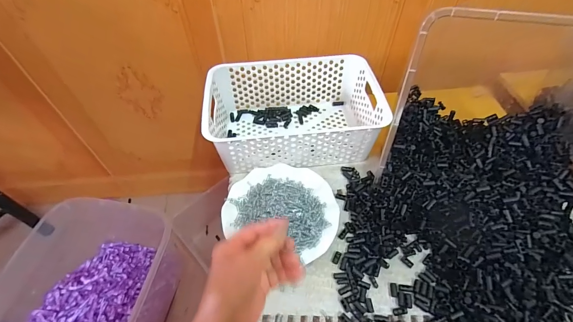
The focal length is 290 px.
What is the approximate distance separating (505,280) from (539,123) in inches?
10.49

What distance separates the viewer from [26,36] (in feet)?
1.978

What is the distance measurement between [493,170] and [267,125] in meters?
0.421

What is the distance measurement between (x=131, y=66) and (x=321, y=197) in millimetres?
527

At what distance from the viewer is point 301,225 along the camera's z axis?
441mm

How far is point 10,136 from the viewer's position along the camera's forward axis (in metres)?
0.808

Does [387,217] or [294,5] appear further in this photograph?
[294,5]

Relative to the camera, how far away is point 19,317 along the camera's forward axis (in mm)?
837

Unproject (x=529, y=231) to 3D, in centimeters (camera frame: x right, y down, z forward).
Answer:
(33.8, 9.8, 40.3)

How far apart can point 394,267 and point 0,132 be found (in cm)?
102.1

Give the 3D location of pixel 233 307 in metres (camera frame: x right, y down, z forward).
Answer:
(-0.050, 0.137, 0.270)

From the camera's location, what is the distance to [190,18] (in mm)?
588

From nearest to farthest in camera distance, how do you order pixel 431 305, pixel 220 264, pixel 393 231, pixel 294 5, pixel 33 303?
1. pixel 220 264
2. pixel 431 305
3. pixel 393 231
4. pixel 294 5
5. pixel 33 303

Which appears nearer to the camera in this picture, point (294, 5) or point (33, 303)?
point (294, 5)

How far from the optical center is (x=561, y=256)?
0.404 metres

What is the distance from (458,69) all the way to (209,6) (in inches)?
24.65

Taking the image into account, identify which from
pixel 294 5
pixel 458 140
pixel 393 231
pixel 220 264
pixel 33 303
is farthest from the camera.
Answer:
pixel 33 303

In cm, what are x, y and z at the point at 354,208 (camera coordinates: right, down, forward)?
(11.4, 7.9, 48.5)

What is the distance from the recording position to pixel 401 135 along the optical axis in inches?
19.12

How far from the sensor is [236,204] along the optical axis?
0.483m

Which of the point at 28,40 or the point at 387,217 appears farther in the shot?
the point at 28,40

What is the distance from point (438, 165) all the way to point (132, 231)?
104.6cm

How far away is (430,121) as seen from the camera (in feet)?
1.680
